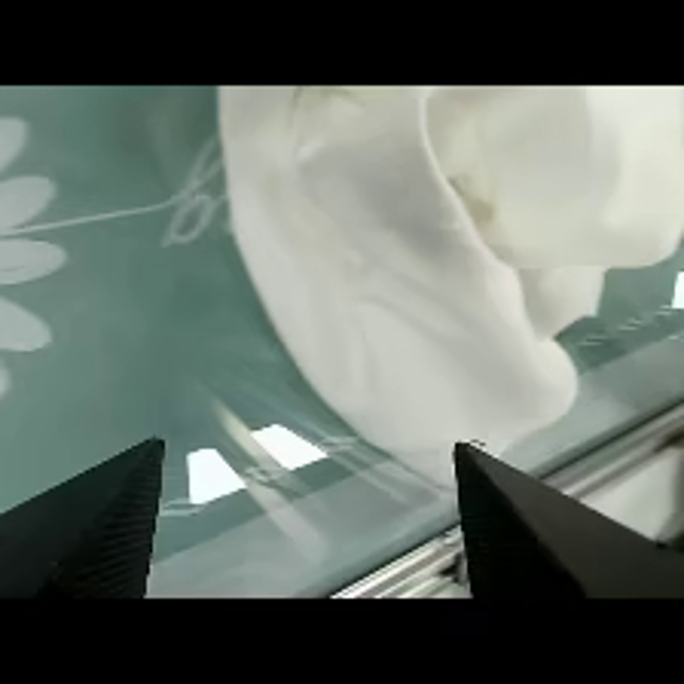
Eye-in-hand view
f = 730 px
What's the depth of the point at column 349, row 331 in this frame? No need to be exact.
298 millimetres

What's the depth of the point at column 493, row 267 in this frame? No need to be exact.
326 millimetres

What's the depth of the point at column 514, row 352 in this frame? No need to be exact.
348 millimetres

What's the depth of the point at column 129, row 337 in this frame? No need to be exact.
247 millimetres

